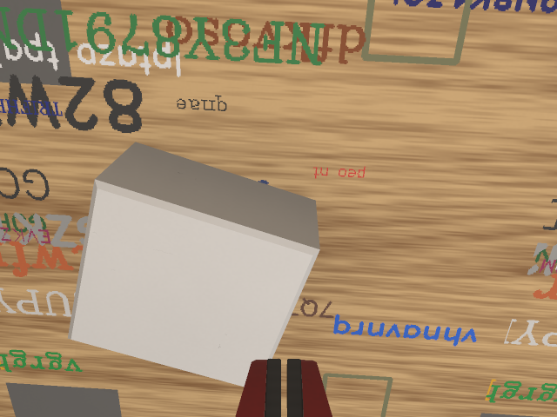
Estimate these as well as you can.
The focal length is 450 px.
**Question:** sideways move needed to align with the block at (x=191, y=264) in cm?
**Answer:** left by 2.0 cm

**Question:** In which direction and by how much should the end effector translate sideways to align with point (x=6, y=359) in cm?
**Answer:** left by 9.1 cm

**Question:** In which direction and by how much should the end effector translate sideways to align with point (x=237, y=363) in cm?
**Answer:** left by 1.1 cm

